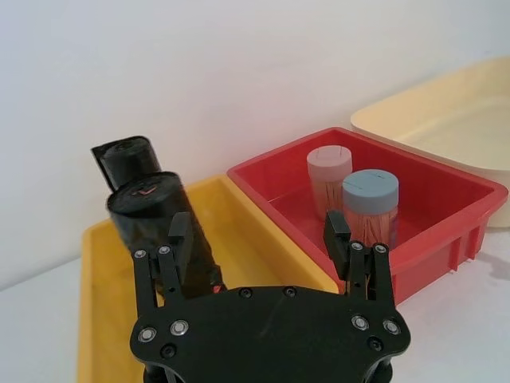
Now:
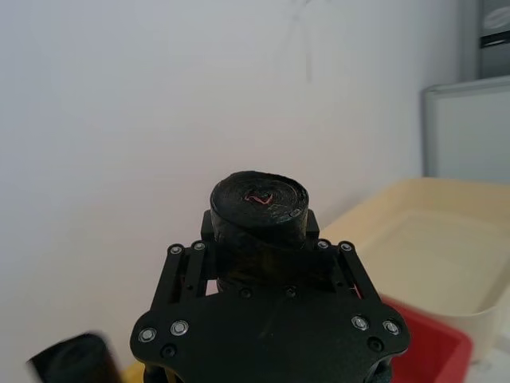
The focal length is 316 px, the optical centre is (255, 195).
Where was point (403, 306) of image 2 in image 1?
[441, 163]
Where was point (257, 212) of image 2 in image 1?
moved
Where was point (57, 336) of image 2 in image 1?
hidden
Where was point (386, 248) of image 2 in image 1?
[448, 132]
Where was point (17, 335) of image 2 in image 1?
[91, 154]
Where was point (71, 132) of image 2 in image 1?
out of view
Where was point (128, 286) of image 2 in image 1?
[179, 130]
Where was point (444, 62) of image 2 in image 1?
out of view
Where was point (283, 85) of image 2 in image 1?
out of view
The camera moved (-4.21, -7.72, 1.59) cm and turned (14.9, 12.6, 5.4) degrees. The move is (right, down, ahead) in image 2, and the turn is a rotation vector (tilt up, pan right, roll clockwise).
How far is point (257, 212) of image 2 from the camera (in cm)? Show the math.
In image 1: it moved, so can't triangulate
Depth ≈ 14.0 cm
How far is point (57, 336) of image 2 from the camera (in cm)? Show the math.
In image 1: hidden, so can't triangulate
Depth ≈ 34.9 cm
